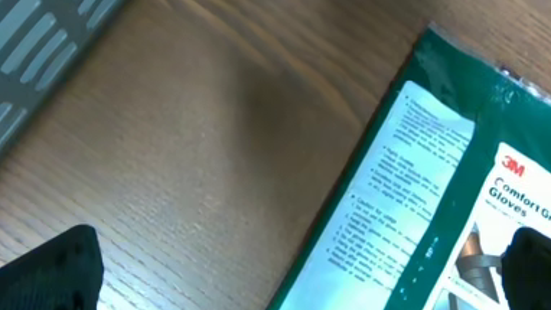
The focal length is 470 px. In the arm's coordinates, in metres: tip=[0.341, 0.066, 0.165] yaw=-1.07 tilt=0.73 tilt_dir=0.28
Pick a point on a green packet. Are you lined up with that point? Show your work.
Green packet: at (475, 159)
Going straight down, the gripper lands at: (236, 222)
Error right in the picture ≈ 0.139 m
Error up in the picture ≈ 0.038 m
Picture right, in the arm's axes = (cos(yaw), sin(yaw)) = (cos(-1.07), sin(-1.07)) = (0.480, -0.877)
Picture up, in the arm's axes = (-sin(yaw), cos(yaw)) = (0.877, 0.480)
Move = error right * picture right + error up * picture up = 0.139 * (0.480, -0.877) + 0.038 * (0.877, 0.480) = (0.100, -0.104) m
Goal = tip + move = (0.341, 0.066) + (0.100, -0.104) = (0.441, -0.038) m
Length of the move = sqrt(0.100^2 + (-0.104)^2) = 0.144 m
Lined up (within 0.02 m)? 0.144 >= 0.02, so no
